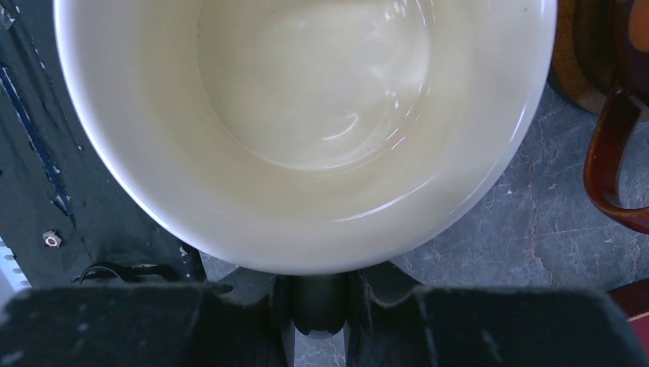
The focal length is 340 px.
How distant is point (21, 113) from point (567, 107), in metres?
0.289 m
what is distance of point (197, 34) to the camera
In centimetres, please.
11.2 cm
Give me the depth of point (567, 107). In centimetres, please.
17.4 cm
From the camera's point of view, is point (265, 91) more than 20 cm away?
no
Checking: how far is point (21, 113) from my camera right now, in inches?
7.1 in
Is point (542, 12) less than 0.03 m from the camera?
no
